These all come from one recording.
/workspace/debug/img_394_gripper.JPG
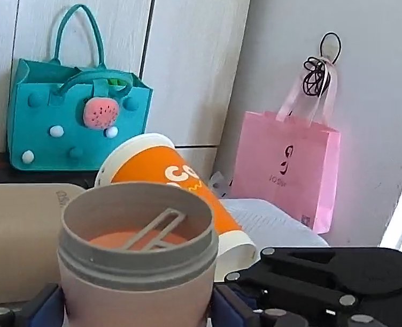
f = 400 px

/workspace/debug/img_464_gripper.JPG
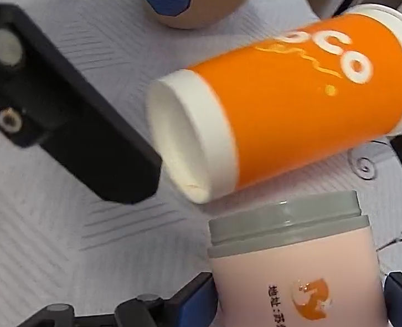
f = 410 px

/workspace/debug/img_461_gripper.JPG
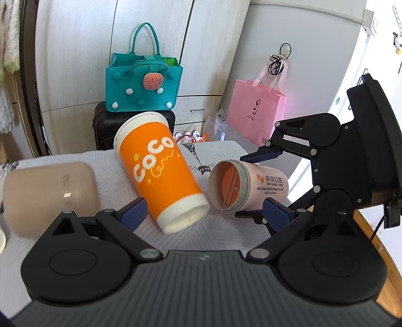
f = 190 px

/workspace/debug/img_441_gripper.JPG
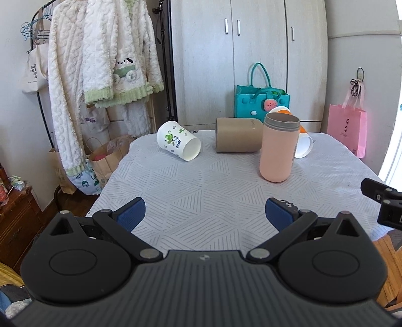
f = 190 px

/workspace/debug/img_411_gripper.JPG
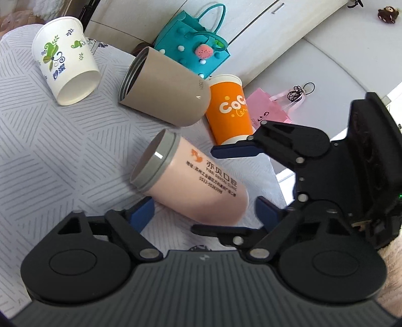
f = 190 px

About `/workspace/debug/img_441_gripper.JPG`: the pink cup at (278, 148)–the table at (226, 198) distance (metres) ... 0.113
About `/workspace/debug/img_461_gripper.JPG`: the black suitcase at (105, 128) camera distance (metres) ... 0.661
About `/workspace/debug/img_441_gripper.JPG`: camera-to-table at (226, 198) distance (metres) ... 0.286
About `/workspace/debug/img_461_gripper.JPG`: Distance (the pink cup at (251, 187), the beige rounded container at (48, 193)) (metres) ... 0.203
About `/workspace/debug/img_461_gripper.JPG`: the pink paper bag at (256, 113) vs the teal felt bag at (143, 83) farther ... pink paper bag
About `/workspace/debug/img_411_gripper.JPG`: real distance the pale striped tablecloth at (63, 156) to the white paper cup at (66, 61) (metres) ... 0.085
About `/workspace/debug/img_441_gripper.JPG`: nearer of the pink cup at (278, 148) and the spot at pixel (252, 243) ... spot at pixel (252, 243)
